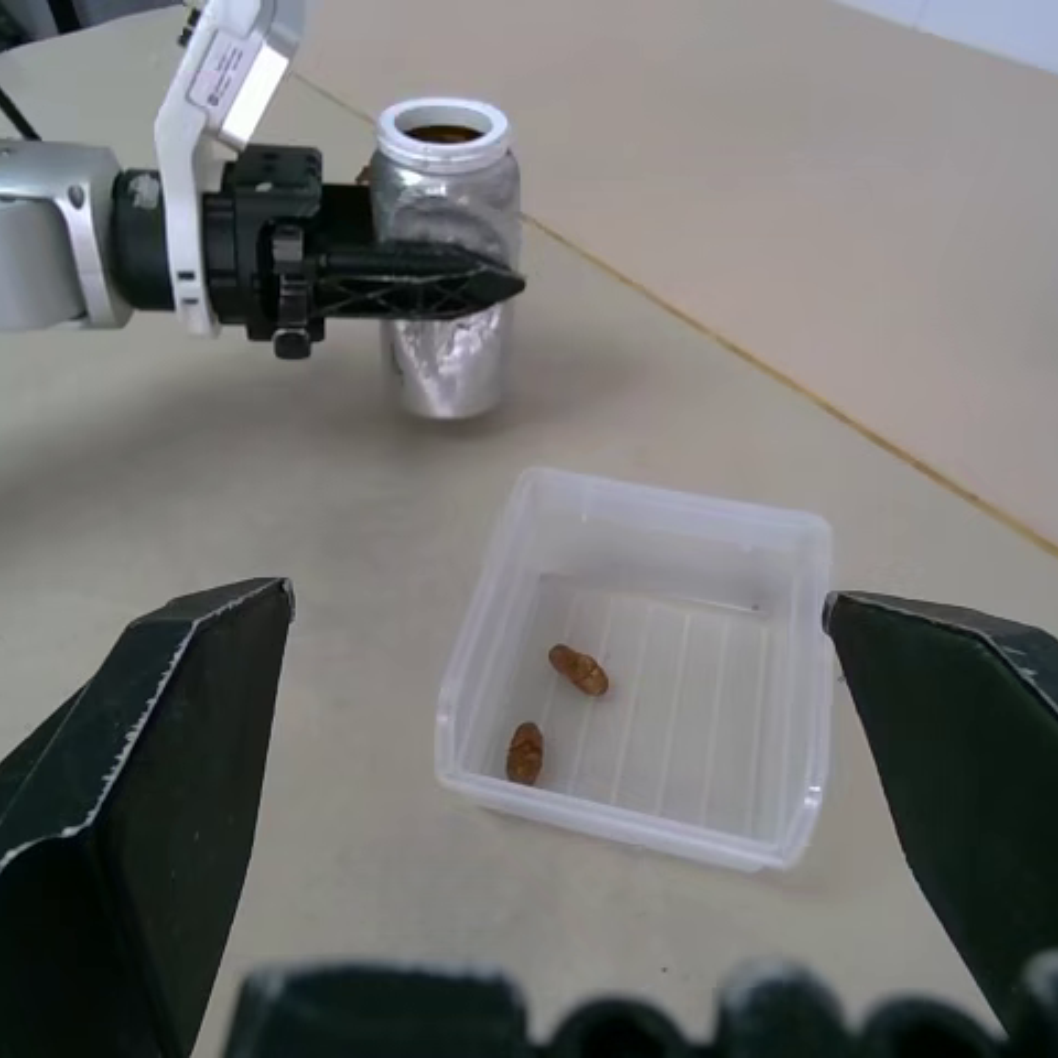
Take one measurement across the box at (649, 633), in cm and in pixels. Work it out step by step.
True size: about 10.9 cm
Edges: (614, 839), (674, 492)
Apparent size = sqrt((674 - 614)^2 + (839 - 492)^2) = 352 px
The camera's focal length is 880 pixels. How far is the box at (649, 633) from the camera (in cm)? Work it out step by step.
Depth = focal length * true size / apparent size = 880 * 10.9 / 352 = 27.2 cm
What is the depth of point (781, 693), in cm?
27.5
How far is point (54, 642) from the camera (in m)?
0.294
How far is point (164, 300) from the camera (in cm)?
30.2
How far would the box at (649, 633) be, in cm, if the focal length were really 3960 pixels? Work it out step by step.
Depth = focal length * true size / apparent size = 3960 * 10.9 / 352 = 122.6 cm
